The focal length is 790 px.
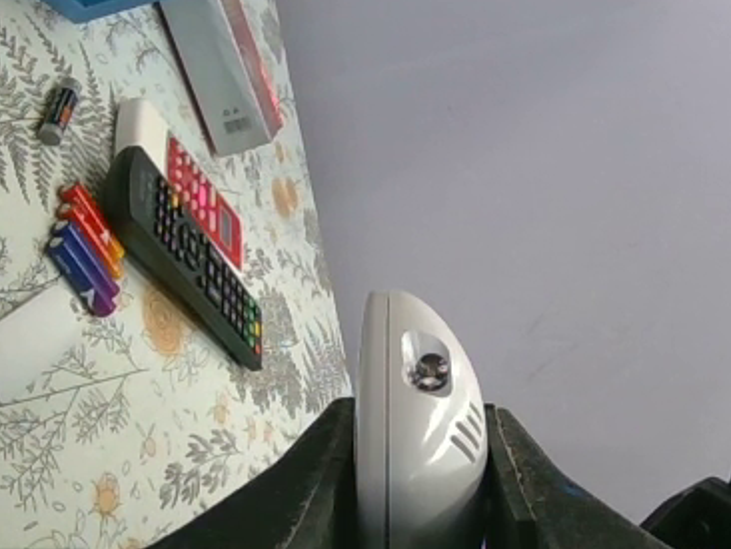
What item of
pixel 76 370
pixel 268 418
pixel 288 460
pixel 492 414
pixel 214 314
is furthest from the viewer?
pixel 268 418

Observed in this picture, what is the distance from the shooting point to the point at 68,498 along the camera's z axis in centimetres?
32.7

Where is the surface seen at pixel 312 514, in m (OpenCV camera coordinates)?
(-0.006, 0.028, 0.090)

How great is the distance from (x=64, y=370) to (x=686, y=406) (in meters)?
0.626

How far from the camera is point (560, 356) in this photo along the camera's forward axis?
31.45 inches

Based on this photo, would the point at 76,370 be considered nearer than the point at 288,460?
No

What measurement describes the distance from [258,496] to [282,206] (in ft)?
2.050

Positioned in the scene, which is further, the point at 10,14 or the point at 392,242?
the point at 392,242

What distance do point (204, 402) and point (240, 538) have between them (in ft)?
1.298

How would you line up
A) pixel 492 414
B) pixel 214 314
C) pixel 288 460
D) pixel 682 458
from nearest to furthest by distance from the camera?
pixel 288 460 < pixel 492 414 < pixel 214 314 < pixel 682 458

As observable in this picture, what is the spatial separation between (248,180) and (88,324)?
0.929 ft

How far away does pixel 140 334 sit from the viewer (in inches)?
16.36

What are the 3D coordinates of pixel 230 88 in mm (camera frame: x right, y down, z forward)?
(-91, -125, 550)

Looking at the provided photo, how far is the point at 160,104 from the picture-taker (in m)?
0.507

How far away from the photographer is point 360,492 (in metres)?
0.110

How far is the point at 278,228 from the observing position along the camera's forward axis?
2.248 feet

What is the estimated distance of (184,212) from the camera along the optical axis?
444 mm

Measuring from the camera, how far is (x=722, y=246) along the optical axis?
768 mm

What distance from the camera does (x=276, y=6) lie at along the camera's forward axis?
2.933 feet

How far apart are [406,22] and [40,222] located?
59.0 centimetres

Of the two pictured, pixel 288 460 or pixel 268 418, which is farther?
pixel 268 418

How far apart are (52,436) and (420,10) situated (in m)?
0.659

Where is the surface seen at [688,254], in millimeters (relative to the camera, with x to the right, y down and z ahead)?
(328, -21, 775)
